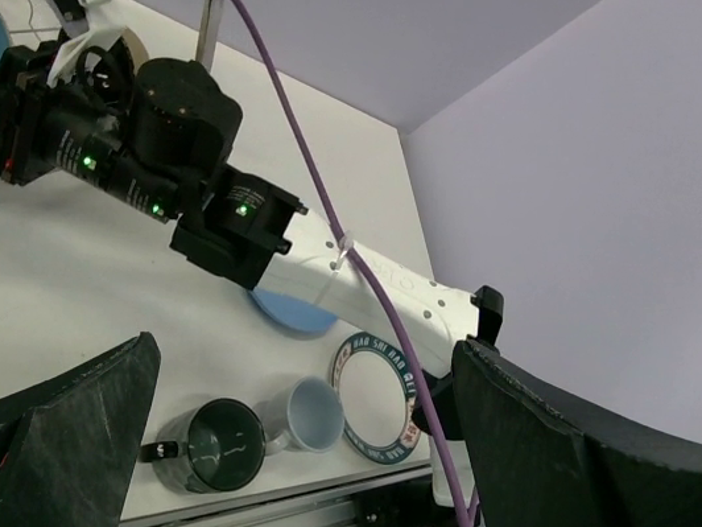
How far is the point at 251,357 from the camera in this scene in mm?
662

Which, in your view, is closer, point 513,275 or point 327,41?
point 327,41

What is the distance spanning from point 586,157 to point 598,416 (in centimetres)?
94.3

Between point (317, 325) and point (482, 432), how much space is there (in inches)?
24.89

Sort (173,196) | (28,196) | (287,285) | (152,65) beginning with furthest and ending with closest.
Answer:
(28,196)
(287,285)
(173,196)
(152,65)

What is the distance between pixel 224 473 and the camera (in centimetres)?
52.3

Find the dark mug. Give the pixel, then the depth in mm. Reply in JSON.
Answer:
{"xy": [218, 443], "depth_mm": 551}

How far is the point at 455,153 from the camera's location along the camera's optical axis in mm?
1122

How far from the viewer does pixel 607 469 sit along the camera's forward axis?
6.9 cm

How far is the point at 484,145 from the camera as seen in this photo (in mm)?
1076

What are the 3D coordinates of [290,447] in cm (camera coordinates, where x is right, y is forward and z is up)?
(-6.8, 57.5, -20.8)

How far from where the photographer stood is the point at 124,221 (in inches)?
23.89

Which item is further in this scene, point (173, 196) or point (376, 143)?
point (376, 143)

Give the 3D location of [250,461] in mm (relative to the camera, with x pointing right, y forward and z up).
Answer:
(-104, 519, -204)

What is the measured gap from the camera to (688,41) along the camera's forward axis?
2.788ft

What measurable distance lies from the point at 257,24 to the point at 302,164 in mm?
236

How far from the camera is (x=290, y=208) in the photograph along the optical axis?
0.414m

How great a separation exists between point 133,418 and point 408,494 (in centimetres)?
66.4
